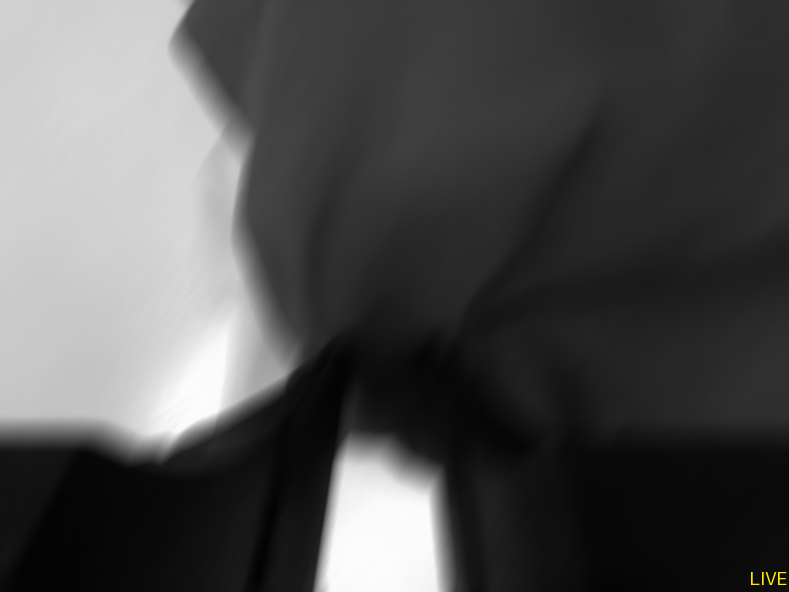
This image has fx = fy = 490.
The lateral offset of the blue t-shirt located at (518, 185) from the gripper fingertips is 34 millimeters right.
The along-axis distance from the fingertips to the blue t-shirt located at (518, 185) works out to 17 millimeters.
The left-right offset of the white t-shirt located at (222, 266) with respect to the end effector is 62 millimeters left.
